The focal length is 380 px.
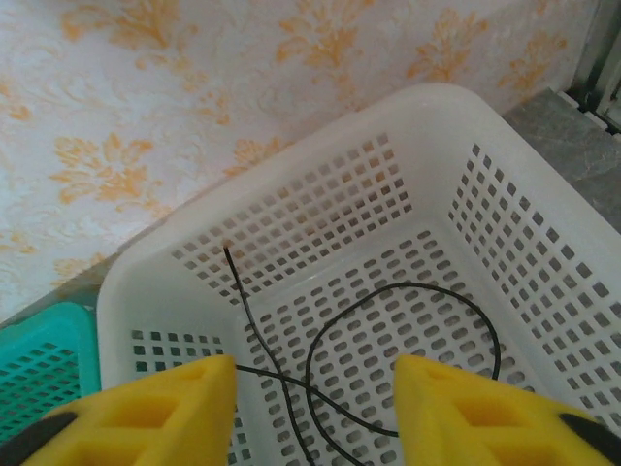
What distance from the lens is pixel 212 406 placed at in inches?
2.94

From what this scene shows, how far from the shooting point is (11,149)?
0.177 m

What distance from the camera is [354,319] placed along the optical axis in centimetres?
28.2

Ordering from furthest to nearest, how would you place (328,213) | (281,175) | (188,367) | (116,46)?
(328,213), (281,175), (116,46), (188,367)

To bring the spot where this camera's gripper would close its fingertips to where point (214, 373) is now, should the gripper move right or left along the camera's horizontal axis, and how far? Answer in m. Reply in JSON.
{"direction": "left", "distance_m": 0.021}

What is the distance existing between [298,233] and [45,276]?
0.171 metres

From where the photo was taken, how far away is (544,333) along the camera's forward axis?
22.0 centimetres

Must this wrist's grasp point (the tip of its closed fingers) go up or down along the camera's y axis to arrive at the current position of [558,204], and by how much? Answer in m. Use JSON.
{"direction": "up", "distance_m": 0.047}

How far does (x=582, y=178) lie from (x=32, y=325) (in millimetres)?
403

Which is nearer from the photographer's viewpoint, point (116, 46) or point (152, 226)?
point (116, 46)

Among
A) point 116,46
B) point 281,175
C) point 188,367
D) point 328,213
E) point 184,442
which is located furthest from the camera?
point 328,213

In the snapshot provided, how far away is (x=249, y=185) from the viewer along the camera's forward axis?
24.0 cm

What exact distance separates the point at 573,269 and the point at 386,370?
13.5cm

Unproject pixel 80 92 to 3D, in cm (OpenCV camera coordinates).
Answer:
(-10.7, -6.2, 17.1)

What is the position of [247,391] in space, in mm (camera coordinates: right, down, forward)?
(-50, 121, 282)

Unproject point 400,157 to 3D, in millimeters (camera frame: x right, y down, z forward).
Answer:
(57, -48, 254)

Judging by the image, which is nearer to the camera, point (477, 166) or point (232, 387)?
point (232, 387)

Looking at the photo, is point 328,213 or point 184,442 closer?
point 184,442

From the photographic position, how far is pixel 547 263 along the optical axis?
19.5 centimetres

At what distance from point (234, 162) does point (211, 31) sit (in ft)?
0.274

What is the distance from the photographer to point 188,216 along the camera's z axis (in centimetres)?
24.6

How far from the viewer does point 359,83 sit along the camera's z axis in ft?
0.775

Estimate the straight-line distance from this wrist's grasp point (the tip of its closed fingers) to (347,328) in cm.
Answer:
19.3

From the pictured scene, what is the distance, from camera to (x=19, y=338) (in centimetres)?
25.0

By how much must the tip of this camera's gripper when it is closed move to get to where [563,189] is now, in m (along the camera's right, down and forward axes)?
(0.117, -0.054, 0.083)

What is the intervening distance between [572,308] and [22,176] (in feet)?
0.952

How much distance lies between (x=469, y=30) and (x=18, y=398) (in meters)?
0.422
